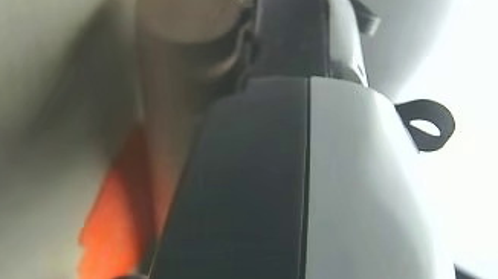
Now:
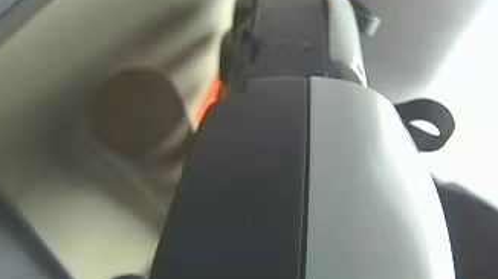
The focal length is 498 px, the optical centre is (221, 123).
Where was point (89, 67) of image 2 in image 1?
out of view
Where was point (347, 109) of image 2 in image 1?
on the gripper
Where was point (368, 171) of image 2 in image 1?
on the gripper
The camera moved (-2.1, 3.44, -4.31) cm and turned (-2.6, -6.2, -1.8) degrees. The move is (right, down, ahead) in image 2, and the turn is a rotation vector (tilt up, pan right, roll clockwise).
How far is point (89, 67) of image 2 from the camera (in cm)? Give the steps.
Same point in image 1: out of view, so can't triangulate
Depth by eye: about 13.4 cm
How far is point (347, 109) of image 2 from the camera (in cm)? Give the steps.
Same point in image 1: it moves with the camera, so can't triangulate
Depth by eye: about 7.5 cm
